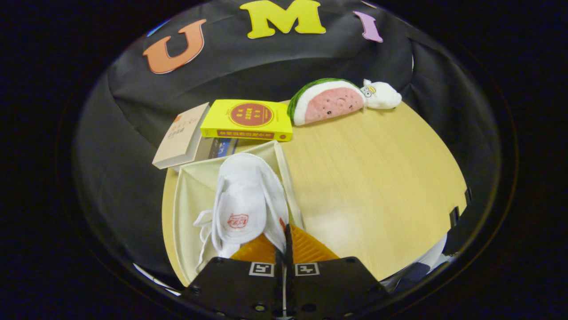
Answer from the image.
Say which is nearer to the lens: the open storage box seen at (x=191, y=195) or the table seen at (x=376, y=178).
open storage box
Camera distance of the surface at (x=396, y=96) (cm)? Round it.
40
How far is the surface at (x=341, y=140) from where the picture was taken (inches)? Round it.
16
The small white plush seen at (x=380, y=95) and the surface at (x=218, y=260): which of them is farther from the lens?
small white plush seen at (x=380, y=95)
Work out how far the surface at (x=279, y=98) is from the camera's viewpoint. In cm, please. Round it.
65
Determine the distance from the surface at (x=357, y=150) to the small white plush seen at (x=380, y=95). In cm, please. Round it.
31
